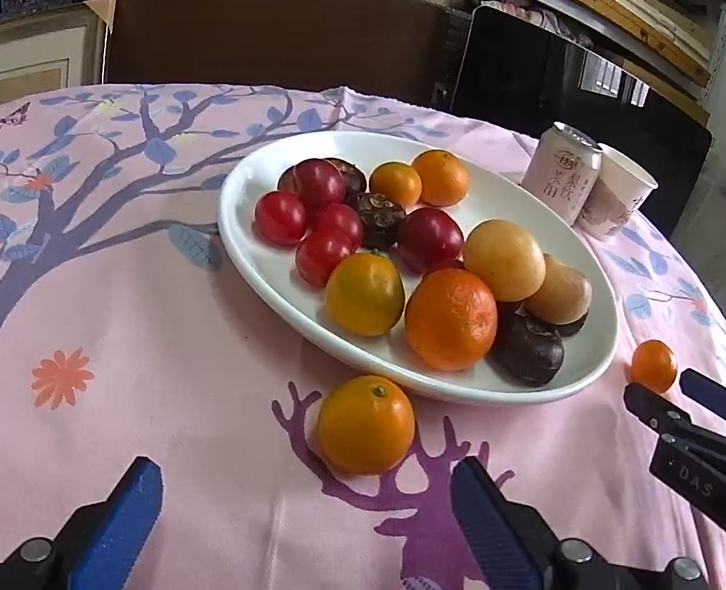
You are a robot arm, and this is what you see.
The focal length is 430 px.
Tell me the distance from the camera to point (585,45).
Options: 25.7 cm | 108.7 cm | 12.5 cm | 52.9 cm
108.7 cm
Tell me by how much point (136,265) is farther from the camera than point (459,319).
Options: 3.4 cm | 5.5 cm | 8.8 cm
3.4 cm
In the actual world, point (585,45) is how far from point (339,255)?
Options: 140.0 cm | 69.5 cm
140.0 cm
Please report the distance between the lens and point (142,508).
Options: 5.7 cm | 14.4 cm | 22.9 cm | 9.1 cm
9.1 cm
